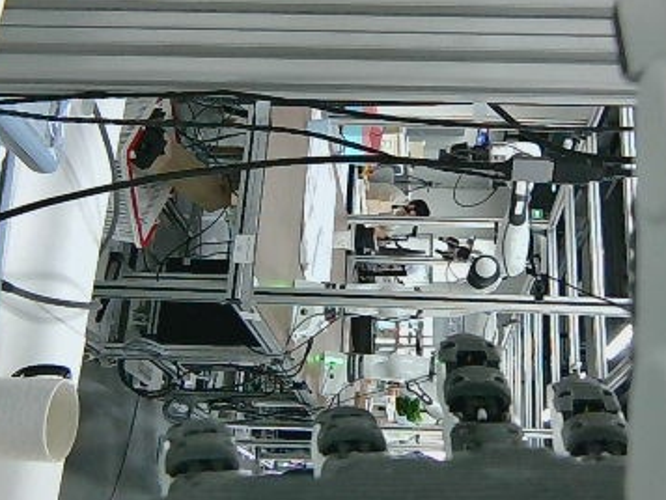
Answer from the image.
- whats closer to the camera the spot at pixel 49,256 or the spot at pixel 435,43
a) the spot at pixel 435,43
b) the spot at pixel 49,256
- a
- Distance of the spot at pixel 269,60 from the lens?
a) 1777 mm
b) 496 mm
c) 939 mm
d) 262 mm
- b
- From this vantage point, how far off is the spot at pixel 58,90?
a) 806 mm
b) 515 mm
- b
